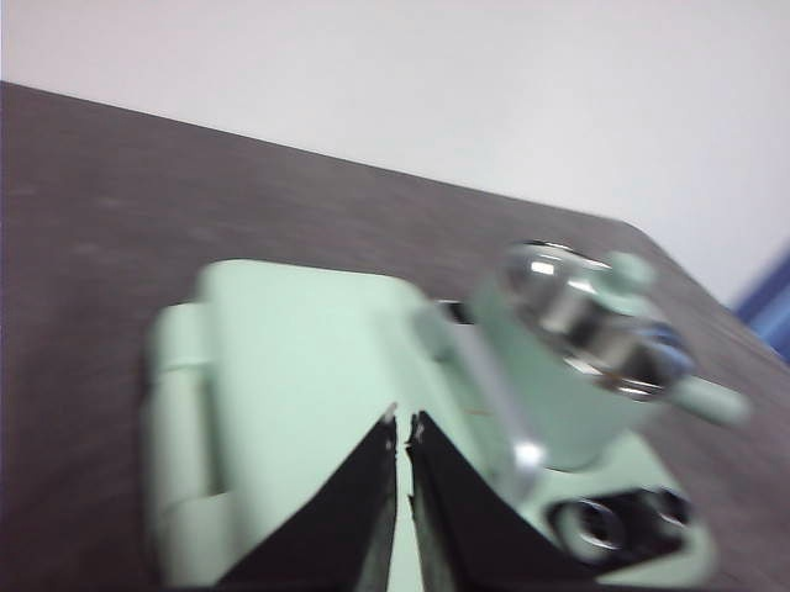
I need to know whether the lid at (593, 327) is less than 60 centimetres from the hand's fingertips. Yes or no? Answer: yes
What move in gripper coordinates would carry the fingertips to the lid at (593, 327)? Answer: right: 13.1 centimetres, down: 8.7 centimetres and forward: 25.5 centimetres
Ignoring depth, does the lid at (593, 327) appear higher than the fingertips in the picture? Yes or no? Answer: yes
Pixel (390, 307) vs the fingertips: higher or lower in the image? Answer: higher
